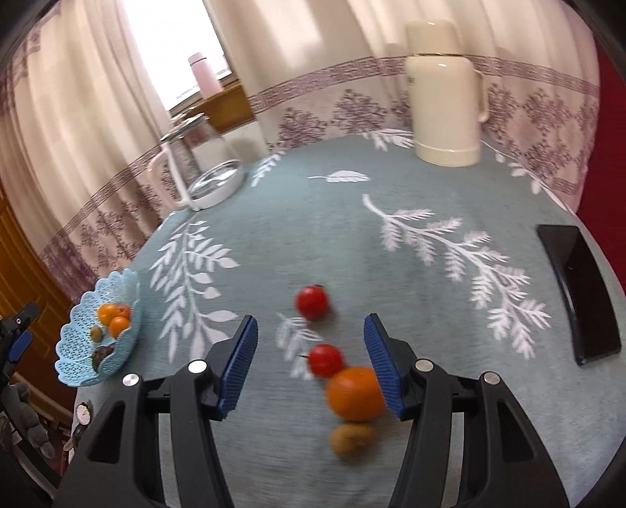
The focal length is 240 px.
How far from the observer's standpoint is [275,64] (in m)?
0.434

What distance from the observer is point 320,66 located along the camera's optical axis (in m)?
0.438

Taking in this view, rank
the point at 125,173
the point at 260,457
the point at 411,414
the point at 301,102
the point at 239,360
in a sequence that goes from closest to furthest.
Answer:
the point at 411,414 < the point at 239,360 < the point at 260,457 < the point at 301,102 < the point at 125,173

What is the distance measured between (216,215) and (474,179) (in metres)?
0.442

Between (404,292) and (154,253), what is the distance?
0.442 meters

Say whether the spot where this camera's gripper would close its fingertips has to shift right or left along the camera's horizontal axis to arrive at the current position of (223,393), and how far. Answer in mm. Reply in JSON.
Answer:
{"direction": "left", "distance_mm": 29}

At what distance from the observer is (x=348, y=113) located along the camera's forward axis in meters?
0.516

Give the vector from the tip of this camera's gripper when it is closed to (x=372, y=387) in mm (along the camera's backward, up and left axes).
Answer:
(0, -43, -36)

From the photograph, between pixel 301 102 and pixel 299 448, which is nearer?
pixel 299 448

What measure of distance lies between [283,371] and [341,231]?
17.0 centimetres

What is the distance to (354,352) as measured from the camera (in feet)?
0.585

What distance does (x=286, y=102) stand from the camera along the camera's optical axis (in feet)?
1.653

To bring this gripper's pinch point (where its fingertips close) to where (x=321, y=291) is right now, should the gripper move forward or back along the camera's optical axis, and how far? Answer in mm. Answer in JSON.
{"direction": "forward", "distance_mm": 78}

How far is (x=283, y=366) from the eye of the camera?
0.187 meters

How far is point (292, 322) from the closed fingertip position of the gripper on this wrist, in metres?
0.093

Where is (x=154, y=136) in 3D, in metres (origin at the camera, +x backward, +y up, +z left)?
(-0.544, 0.366, 0.472)

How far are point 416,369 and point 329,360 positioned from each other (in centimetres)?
10.0

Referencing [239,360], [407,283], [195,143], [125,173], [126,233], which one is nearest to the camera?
[239,360]

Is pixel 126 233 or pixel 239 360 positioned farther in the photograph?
pixel 126 233

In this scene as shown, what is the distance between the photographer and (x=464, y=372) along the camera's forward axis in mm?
134

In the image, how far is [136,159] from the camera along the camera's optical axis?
57.1 centimetres

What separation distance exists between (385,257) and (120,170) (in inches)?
34.04

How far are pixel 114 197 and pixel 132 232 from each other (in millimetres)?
164

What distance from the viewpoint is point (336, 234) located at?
28.3 cm

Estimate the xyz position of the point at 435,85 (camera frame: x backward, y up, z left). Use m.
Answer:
(-0.244, 0.246, -0.177)

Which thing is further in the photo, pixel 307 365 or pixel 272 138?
pixel 272 138

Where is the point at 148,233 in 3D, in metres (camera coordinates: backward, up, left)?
(-0.746, 0.089, 0.604)
